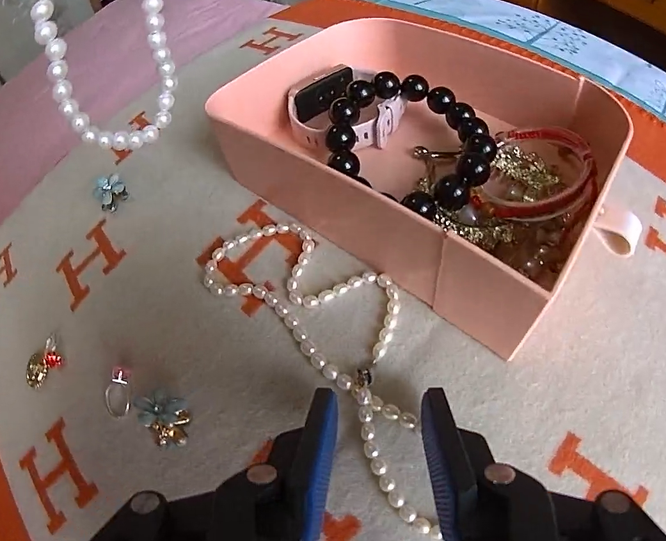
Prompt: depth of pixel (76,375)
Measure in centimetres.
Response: 15.9 centimetres from the camera.

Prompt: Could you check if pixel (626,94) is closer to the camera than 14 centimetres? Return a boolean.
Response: False

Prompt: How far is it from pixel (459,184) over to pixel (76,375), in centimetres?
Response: Somewhere around 19.7 centimetres.

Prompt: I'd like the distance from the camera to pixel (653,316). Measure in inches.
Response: Depth: 5.0 inches.

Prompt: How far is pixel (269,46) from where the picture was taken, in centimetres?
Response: Close to 30.0 centimetres.

